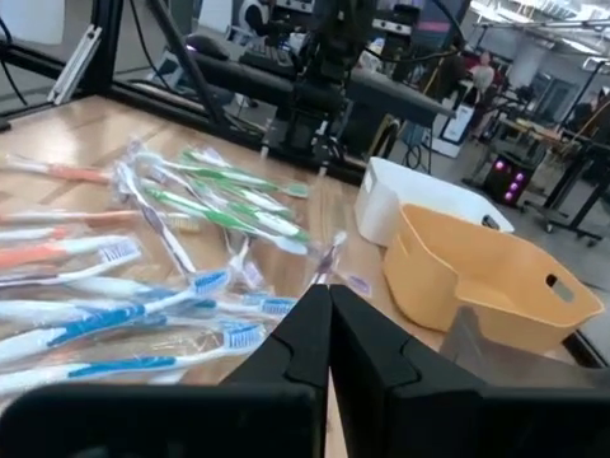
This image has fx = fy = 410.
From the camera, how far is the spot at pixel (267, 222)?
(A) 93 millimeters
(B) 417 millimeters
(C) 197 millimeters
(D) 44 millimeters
(B) 417 millimeters
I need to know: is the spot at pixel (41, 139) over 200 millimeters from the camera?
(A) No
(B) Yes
(B) Yes
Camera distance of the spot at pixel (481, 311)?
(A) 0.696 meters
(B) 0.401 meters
(B) 0.401 meters
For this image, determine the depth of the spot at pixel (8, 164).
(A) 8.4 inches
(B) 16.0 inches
(B) 16.0 inches
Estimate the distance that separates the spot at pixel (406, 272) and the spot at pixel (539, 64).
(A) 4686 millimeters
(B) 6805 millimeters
(A) 4686 millimeters
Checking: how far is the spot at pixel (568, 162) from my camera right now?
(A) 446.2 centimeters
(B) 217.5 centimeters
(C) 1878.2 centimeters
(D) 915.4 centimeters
(A) 446.2 centimeters
